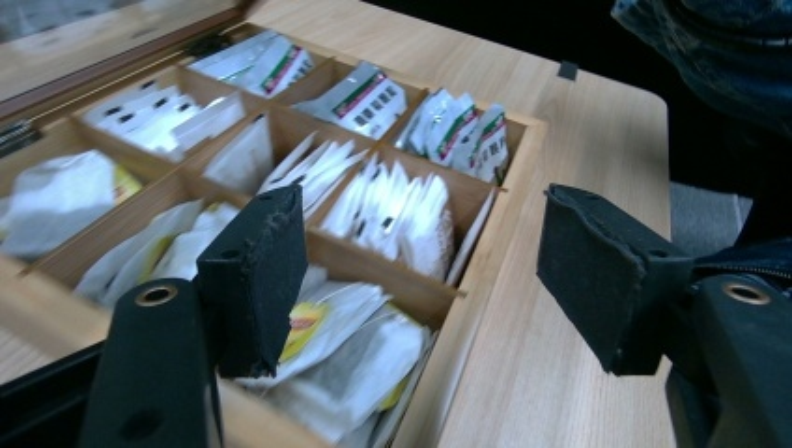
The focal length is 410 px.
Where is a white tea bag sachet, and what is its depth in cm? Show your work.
Position in the image: (331, 396)
Opposite edges: (336, 350), (377, 405)
Apparent size = sqrt((377 - 336)^2 + (405 - 350)^2) = 69 px
Physical size: about 2.4 cm
Depth = focal length * physical size / apparent size = 410 * 2.4 / 69 = 14.3 cm
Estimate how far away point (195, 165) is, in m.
0.190
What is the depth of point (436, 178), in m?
0.209
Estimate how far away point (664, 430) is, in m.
0.206
